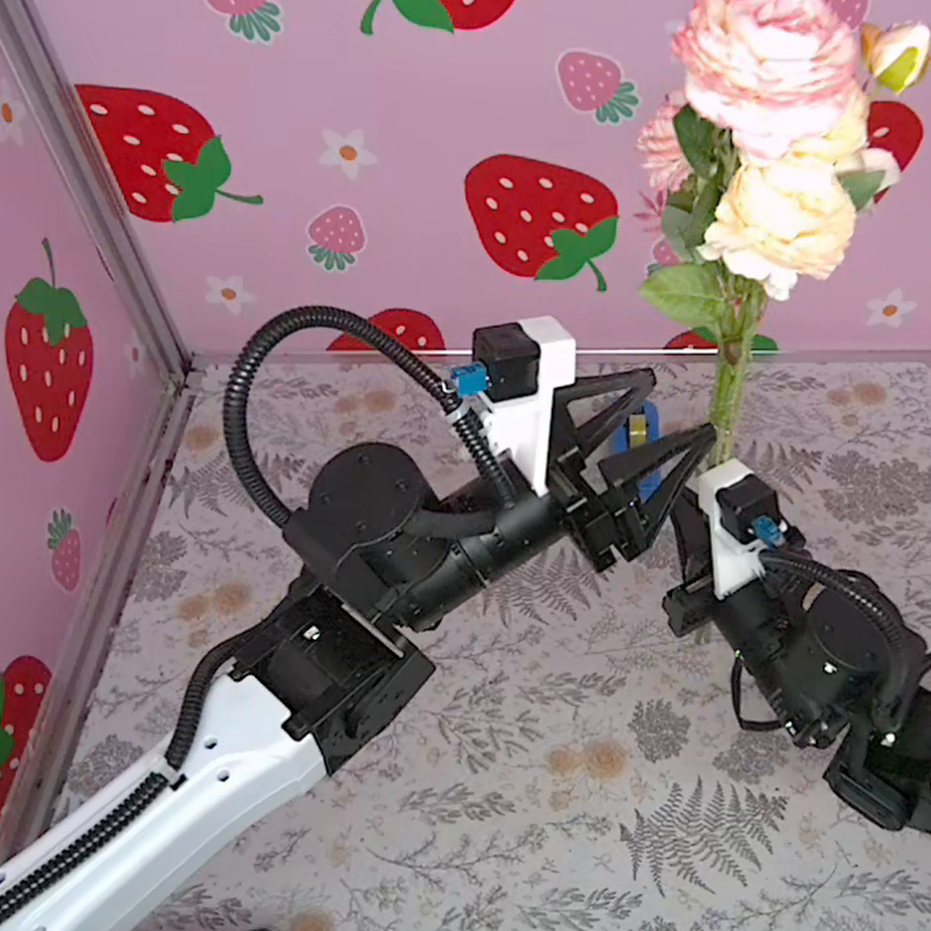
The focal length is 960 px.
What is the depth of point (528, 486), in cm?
53.5
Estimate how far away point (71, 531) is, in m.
1.03
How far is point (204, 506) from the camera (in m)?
1.09
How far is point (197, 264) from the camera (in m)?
1.14
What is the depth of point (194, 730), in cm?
47.6
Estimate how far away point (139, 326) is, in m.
1.18
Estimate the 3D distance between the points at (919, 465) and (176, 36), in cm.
91.7
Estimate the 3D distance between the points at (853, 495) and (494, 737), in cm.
48.8
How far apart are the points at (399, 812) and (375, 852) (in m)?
0.04
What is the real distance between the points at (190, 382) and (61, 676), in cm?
39.9
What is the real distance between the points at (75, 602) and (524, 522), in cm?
74.2
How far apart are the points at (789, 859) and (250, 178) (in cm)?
88.8
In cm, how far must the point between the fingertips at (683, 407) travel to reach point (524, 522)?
12.0
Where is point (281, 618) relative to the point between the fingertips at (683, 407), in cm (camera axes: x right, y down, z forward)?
-22.2, 11.6, -5.5
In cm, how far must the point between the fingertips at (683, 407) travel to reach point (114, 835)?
36.5
